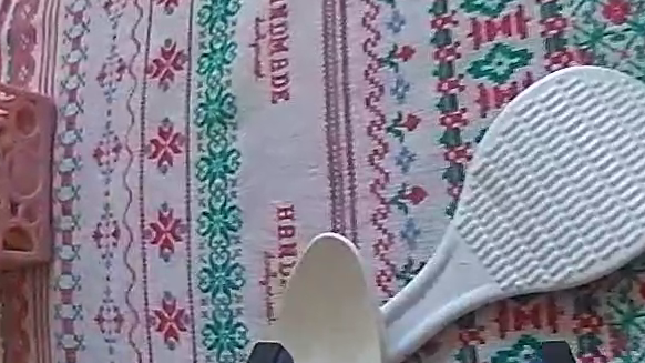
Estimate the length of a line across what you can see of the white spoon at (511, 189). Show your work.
True span ≈ 4.0 cm
Endpoints: (486, 131), (554, 290)
Span in pixels = √((554 - 486)² + (290 - 131)²) = 173 px
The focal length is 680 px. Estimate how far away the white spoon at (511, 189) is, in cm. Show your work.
Depth = focal length · true span / span in pixels = 680 · 4.0 / 173 = 15.7 cm
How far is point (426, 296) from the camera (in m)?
0.165
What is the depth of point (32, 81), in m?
0.263
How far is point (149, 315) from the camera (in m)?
0.213
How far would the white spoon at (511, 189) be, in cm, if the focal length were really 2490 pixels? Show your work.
Depth = focal length · true span / span in pixels = 2490 · 4.0 / 173 = 57.6 cm
